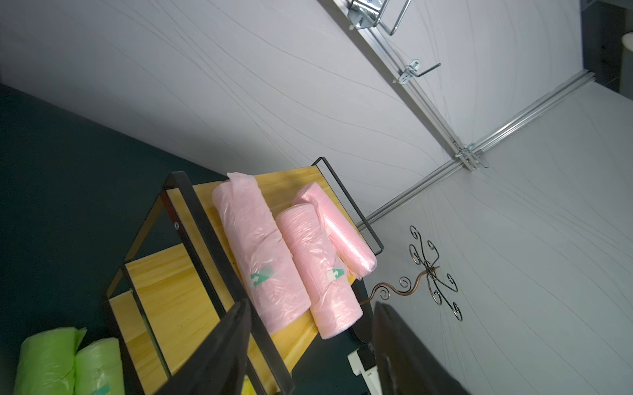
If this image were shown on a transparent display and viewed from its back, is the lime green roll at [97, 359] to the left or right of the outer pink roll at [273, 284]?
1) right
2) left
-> 1) right
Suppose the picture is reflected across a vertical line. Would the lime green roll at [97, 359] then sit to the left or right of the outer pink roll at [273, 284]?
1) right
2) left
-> 1) right
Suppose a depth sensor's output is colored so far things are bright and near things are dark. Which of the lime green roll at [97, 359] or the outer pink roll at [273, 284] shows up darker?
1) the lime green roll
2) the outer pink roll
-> 2) the outer pink roll
